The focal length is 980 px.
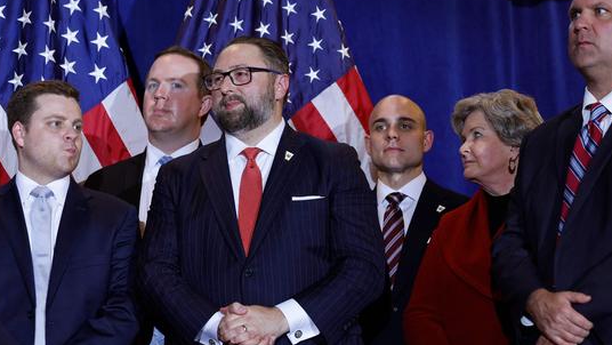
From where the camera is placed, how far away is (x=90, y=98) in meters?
4.50

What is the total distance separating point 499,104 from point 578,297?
1402 millimetres

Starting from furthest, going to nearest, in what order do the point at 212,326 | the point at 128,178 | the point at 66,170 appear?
1. the point at 128,178
2. the point at 66,170
3. the point at 212,326

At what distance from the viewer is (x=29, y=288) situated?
3.00m

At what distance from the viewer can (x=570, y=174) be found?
2634 millimetres

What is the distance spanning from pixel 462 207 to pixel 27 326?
159cm

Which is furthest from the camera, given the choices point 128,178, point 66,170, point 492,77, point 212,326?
point 492,77

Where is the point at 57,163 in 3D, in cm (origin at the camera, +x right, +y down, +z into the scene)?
(-82, -3, 324)

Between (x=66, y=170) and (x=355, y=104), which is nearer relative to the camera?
(x=66, y=170)

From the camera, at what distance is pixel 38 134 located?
10.8 feet

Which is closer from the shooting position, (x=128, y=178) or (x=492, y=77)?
(x=128, y=178)

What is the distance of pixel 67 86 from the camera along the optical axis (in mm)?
3446

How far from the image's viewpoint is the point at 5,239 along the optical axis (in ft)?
10.1

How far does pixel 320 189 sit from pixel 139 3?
2.40 metres

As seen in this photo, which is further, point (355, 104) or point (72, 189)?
point (355, 104)

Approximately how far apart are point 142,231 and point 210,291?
96cm

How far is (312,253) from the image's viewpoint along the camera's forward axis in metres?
2.92

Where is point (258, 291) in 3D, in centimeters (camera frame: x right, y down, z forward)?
(-14, 35, 285)

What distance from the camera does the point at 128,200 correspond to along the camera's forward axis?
3.85m

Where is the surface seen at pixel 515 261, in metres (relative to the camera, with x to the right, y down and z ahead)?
(0.58, 0.24, 2.67)

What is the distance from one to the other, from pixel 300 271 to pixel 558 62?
2.46 metres

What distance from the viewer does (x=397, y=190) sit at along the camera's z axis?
13.3 ft

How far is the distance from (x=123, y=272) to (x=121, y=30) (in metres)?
2.14
